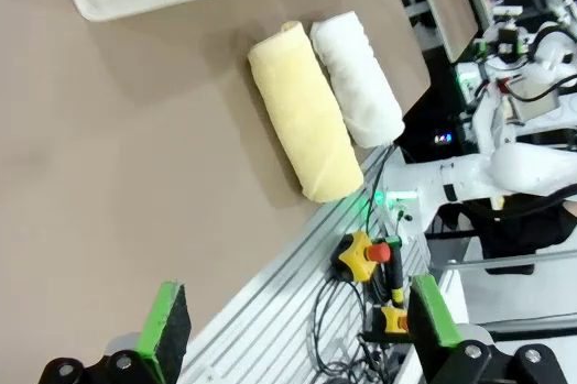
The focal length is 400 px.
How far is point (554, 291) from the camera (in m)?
2.374
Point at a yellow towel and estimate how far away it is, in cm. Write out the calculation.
Location: (291, 83)
Edges: (271, 37), (342, 197)
Apparent size = √((342 - 271)² + (197 - 37)²) = 175 px
Physical size ≈ 20.8 cm
Distance from the camera = focal length × physical size / apparent size = 400 × 20.8 / 175 = 47.5 cm
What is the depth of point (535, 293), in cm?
245.1
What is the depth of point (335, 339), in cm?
76.6
